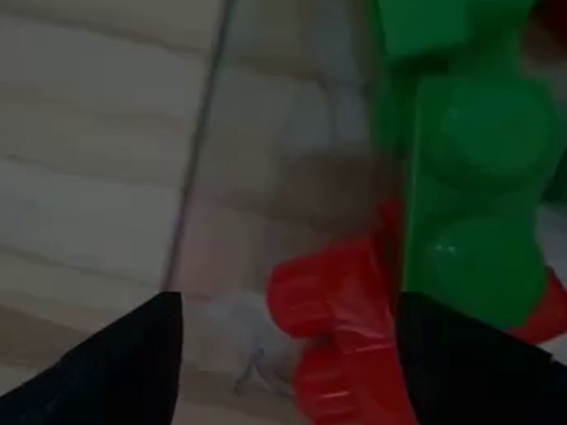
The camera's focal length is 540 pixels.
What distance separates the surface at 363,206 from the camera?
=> Roughly 19.6 cm.
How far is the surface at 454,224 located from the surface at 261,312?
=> Roughly 9.6 cm.
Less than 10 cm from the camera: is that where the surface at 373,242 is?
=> No.
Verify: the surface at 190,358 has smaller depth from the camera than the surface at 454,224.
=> No.
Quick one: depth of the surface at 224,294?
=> Roughly 20.4 cm.
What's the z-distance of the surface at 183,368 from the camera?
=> Roughly 20.7 cm.
